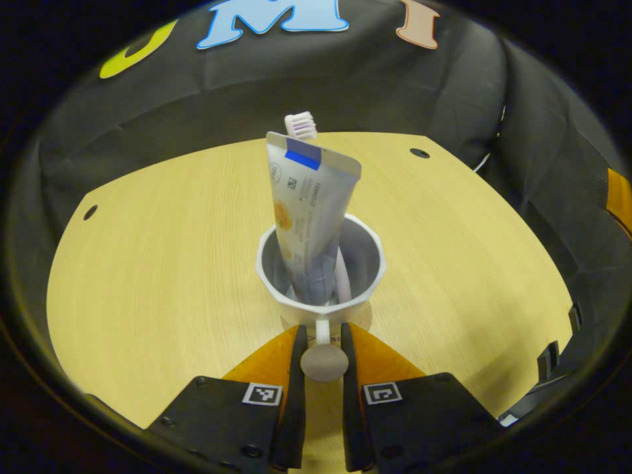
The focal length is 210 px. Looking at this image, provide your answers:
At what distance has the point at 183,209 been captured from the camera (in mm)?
302

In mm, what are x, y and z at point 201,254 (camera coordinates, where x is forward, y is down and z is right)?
(248, 25, -151)

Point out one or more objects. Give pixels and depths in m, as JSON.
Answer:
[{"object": "cup", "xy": [365, 257], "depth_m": 0.156}]

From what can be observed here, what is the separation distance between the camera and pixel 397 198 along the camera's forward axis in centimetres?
33.3

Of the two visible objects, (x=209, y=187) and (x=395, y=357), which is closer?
(x=395, y=357)

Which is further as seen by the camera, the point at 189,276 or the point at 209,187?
the point at 209,187

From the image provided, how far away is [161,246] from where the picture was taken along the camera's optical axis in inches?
9.90

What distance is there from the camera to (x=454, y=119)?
462mm

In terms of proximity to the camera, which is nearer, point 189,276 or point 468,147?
point 189,276

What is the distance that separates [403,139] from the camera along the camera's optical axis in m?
0.512

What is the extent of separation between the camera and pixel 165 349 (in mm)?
158

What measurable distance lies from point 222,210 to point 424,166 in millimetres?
438

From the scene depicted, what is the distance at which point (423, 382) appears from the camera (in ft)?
0.194

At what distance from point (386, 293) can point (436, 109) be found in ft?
2.156

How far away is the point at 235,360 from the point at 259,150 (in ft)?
1.465

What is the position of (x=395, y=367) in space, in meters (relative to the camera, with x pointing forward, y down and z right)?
(0.081, 0.075, 0.039)

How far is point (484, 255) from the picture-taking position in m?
0.262

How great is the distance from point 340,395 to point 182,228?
32.2 centimetres
